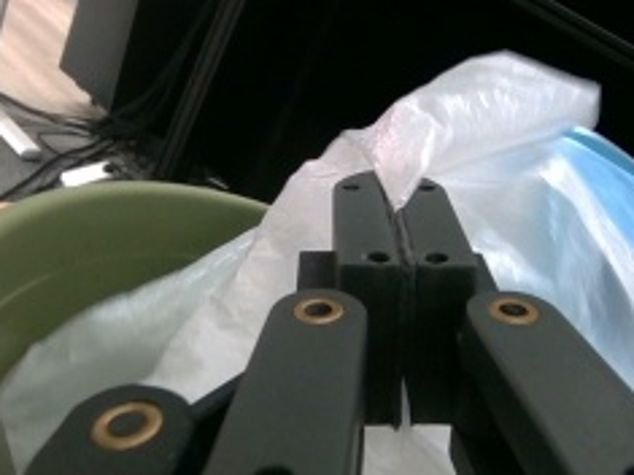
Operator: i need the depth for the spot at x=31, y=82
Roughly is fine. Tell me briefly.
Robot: Close to 7ft.
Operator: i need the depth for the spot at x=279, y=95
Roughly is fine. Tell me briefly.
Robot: Close to 5ft.
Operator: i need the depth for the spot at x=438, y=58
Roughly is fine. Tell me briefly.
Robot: Close to 4ft.
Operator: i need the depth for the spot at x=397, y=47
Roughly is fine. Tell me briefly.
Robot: Close to 5ft.
